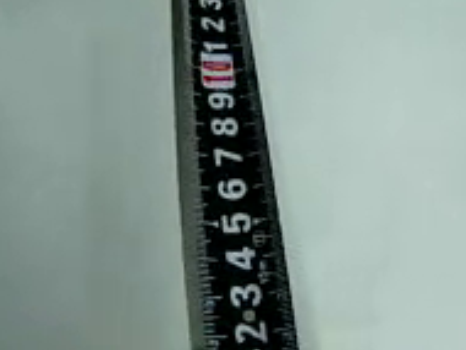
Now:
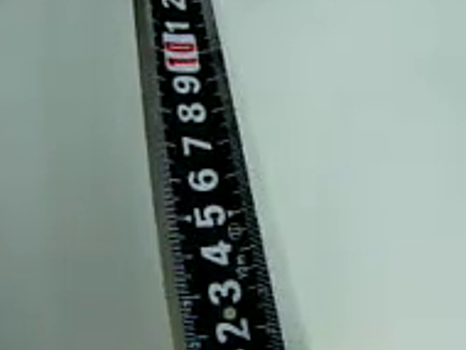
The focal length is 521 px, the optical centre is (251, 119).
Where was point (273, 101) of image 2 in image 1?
[292, 41]
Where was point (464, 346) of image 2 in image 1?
[456, 257]
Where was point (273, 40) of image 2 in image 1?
out of view
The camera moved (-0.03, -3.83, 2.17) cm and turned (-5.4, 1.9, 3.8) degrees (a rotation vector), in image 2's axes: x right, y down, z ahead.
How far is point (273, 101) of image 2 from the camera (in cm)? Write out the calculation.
Same point in image 1: (292, 41)
Lens distortion: small
Without the rotation = (292, 41) rotated by (5.4, -1.9, -3.8) degrees = (268, -12)
Disparity in y = -12 - 101 = -113 px
Pixels from centre = -12 - 119 = -131 px
Depth = (focal length · move down - pixels from centre · move ahead) / disparity = (521 · (-3.83) - (-131) · 2.17) / (-113) = (-1995.43 - (-284.27)) / (-113) = -1711.16 / (-113) = 15.1 cm
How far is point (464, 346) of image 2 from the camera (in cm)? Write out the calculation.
Same point in image 1: (456, 257)
Lens distortion: too large to triangulate
Depth by eye ≈ 12.3 cm
